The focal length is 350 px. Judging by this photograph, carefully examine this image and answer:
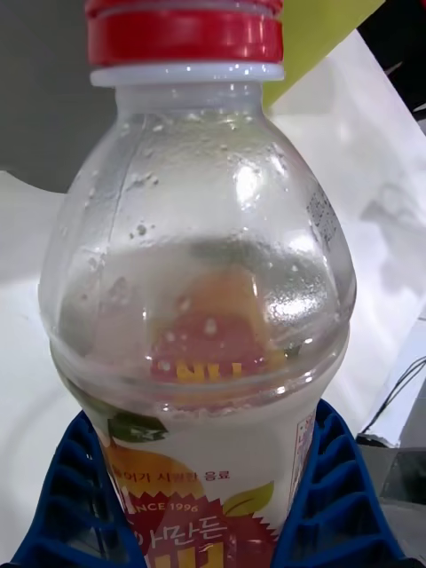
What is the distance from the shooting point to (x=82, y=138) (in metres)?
0.261

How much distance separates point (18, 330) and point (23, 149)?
150mm

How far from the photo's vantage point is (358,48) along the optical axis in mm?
774

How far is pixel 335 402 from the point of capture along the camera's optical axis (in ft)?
1.465

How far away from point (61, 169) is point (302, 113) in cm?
45.0

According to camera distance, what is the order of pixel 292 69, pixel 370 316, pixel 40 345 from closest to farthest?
pixel 40 345 → pixel 292 69 → pixel 370 316

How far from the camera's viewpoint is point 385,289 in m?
0.568

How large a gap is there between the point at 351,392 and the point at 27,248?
1.391 ft

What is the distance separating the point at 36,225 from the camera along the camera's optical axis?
325mm

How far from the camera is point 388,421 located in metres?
0.499

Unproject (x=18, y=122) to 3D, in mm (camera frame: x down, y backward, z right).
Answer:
(-120, -254, -142)

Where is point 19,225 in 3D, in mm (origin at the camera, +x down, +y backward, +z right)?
(-55, -317, -176)

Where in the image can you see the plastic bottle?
(199, 303)

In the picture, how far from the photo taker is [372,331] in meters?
0.522

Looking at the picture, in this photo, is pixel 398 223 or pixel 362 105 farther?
pixel 362 105

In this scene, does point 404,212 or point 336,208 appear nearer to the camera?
point 336,208

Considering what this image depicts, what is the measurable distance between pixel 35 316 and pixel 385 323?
490mm

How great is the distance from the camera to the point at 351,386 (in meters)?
0.469
